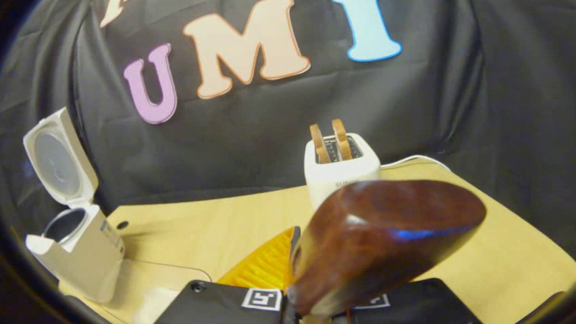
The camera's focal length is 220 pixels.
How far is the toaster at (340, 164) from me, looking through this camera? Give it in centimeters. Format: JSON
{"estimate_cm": 34.1}
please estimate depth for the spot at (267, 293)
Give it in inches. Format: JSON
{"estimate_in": 2.7}
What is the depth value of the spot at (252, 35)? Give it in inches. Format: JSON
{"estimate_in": 23.4}
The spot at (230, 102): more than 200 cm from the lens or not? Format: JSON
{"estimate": false}
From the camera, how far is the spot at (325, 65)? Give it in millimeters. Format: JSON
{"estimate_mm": 620}
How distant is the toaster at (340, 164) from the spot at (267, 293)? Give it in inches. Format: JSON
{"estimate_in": 11.5}
